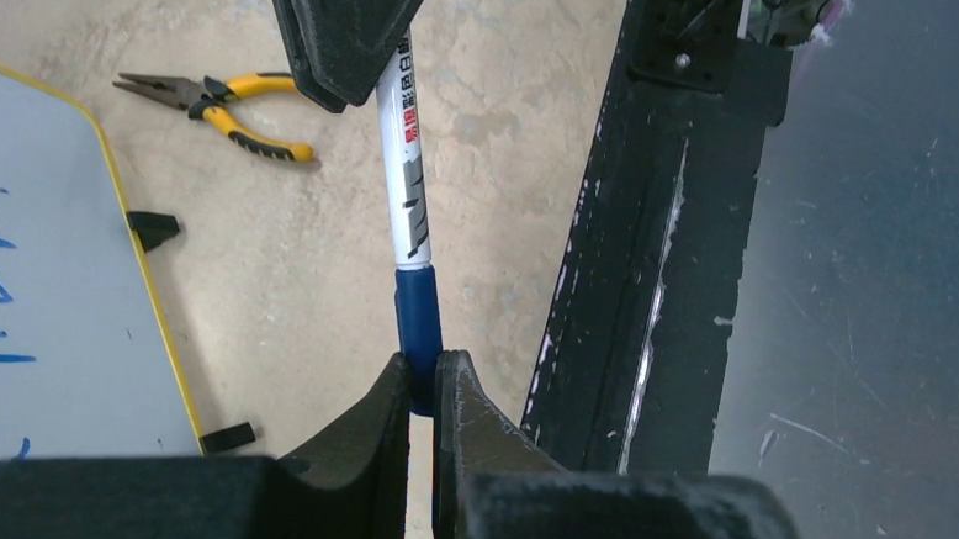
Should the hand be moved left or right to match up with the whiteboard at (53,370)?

left

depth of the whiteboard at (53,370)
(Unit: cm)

24.6 cm

